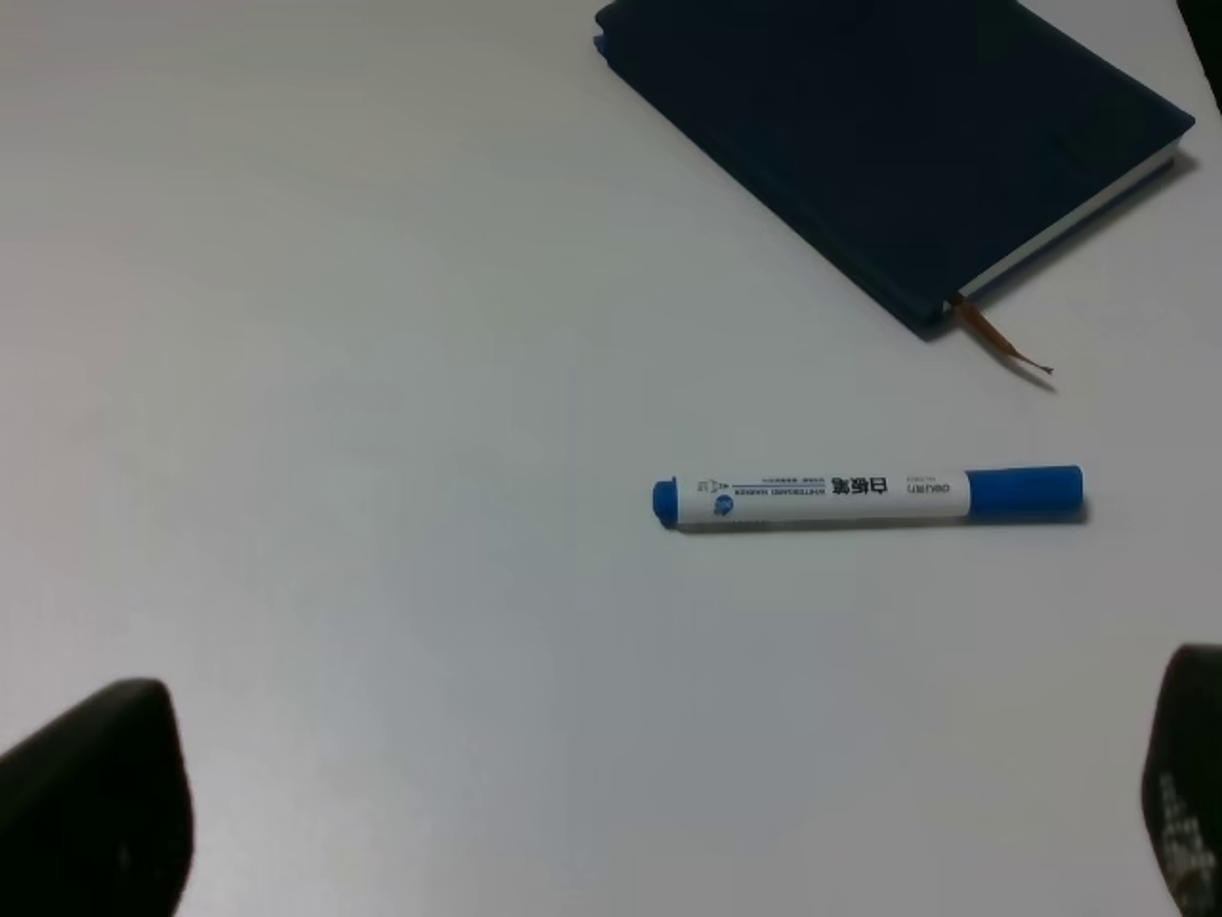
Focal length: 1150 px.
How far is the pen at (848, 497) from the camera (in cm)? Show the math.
Actual size: about 14.2 cm
Opposite edges: (653, 503), (1081, 492)
Apparent size = sqrt((1081 - 653)^2 + (503 - 492)^2) = 428 px
Distance from the camera = focal length * actual size / apparent size = 1150 * 14.2 / 428 = 38.2 cm
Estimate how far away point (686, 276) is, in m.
0.45
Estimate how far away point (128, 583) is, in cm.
38.1
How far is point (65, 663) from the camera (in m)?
0.36
